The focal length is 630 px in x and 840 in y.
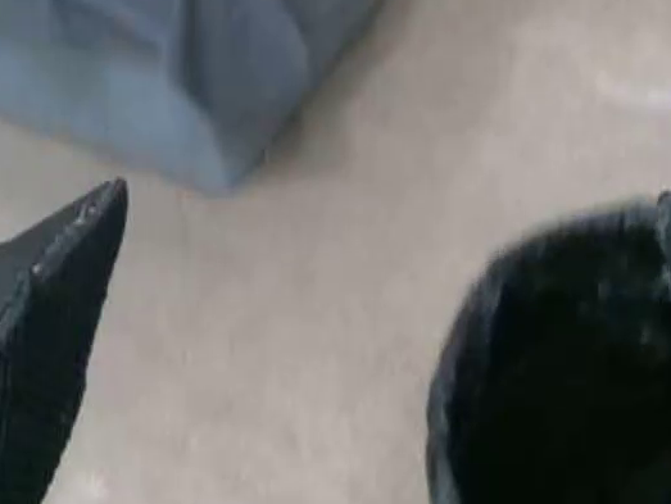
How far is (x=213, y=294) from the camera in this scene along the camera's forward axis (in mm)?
768

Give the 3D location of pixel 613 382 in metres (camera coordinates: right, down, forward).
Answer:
(0.190, 0.067, 0.436)

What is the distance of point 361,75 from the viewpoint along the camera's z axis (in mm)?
993

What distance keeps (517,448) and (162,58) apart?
55.0 cm

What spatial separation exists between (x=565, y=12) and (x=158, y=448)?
2.646 ft

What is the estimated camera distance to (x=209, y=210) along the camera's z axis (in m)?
0.856

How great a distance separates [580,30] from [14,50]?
0.878 m

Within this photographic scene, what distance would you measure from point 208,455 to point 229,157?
0.316 m

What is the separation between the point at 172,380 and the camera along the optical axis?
70.2cm

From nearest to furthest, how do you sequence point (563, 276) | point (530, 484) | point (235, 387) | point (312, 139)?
point (563, 276) < point (530, 484) < point (235, 387) < point (312, 139)

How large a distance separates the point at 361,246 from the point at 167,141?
297 millimetres

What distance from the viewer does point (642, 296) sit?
0.395 metres

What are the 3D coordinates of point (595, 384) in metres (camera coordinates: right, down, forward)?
(0.178, 0.067, 0.436)

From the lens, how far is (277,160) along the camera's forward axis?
90.0cm

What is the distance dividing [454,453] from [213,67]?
49.9 centimetres

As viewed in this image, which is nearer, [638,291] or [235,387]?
[638,291]

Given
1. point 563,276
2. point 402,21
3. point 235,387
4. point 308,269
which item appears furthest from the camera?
point 402,21

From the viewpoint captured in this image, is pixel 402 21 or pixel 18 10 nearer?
pixel 18 10

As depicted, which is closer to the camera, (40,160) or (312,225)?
(312,225)

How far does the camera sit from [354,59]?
1020 mm

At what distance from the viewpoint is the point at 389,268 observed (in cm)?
75.2

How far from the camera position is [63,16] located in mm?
774

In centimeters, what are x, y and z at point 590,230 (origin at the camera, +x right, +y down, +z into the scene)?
(15.3, -1.0, 37.9)
